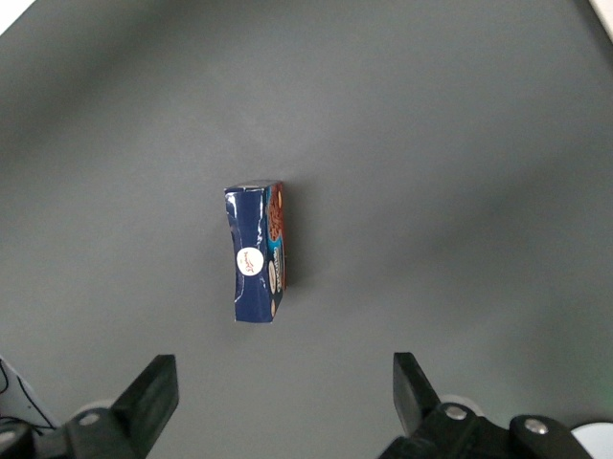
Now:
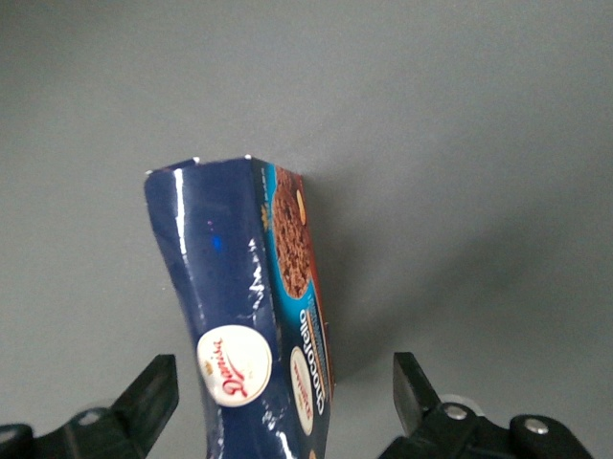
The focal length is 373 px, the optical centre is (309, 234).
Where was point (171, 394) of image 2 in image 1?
on the gripper
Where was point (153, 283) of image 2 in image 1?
[196, 225]
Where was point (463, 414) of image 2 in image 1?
on the gripper
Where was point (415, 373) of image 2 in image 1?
on the gripper
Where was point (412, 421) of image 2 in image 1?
on the gripper
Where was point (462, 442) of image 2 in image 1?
on the gripper
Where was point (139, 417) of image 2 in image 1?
on the gripper
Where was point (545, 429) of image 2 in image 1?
on the gripper
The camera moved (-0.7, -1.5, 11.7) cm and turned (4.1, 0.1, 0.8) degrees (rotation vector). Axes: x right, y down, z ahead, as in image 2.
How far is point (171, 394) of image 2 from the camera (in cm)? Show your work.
Same point in image 1: it moves with the camera, so can't triangulate
Estimated depth ≈ 14.4 cm
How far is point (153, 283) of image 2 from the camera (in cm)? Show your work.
Same point in image 1: (196, 225)
Lens distortion: small
Without the rotation = (196, 225) rotated by (-4.1, -0.1, -0.8) degrees = (195, 253)
Shift in x = 195 - 153 = 42 px
Pixels from centre = 195 - 309 = -114 px
Depth = (focal length * move right - pixels from centre * move ahead) / shift = (373 * (-0.7) - (-114) * 11.7) / 42 = (-261.1 - (-1333.8)) / 42 = 1072.7 / 42 = 25.5 cm
